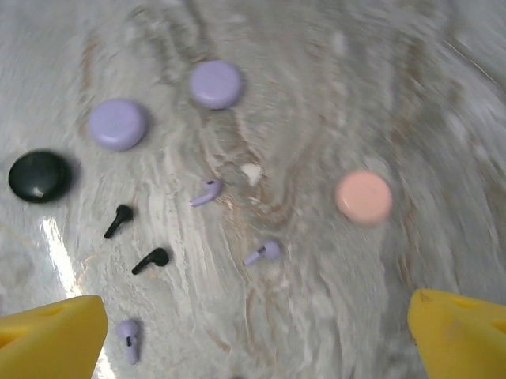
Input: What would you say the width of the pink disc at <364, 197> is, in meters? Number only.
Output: 0.05
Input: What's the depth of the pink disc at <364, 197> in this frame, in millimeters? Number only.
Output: 271
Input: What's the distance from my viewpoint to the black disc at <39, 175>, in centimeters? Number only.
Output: 26
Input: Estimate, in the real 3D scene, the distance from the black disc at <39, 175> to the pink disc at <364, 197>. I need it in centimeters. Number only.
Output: 28
